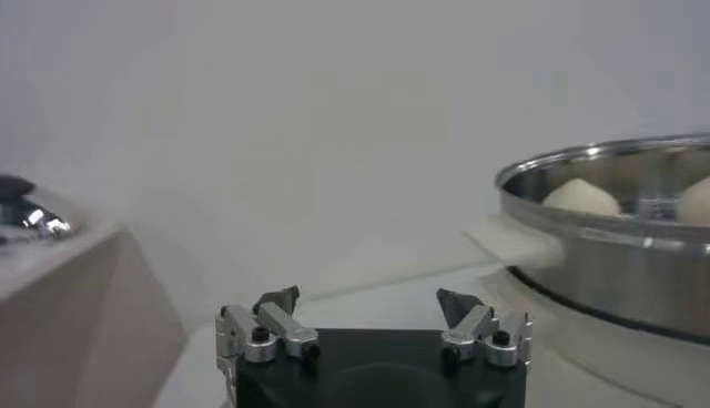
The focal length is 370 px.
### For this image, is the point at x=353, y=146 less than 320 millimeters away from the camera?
No.

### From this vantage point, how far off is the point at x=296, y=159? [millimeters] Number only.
565

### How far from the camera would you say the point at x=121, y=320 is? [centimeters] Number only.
60.3

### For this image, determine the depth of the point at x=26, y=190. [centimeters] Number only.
48.3

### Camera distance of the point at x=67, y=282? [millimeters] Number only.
577

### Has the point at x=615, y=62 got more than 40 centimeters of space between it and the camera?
Yes.

